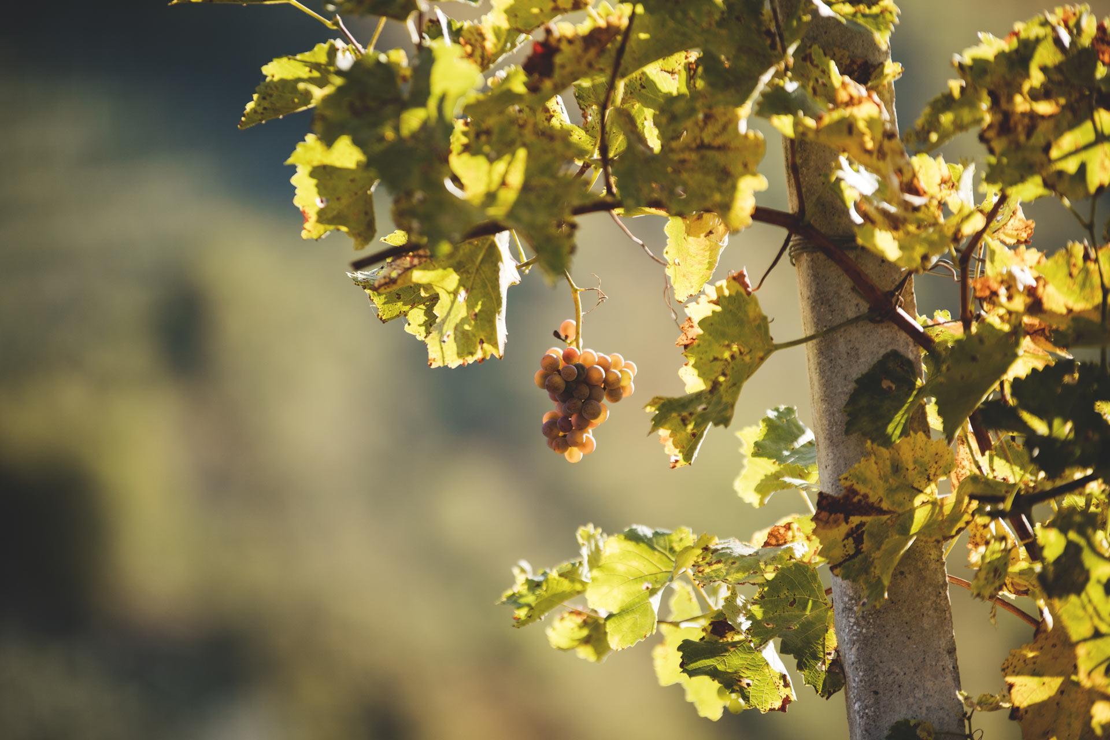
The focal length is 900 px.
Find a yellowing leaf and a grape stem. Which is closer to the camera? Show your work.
Yellowing leaf: at (711, 366), depth ≈ 52.1 cm
Grape stem: at (576, 309), depth ≈ 63.6 cm
Depths: 52.1 < 63.6
Answer: yellowing leaf
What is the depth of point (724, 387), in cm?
50.8
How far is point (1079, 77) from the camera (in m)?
0.429
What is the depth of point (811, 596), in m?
0.571
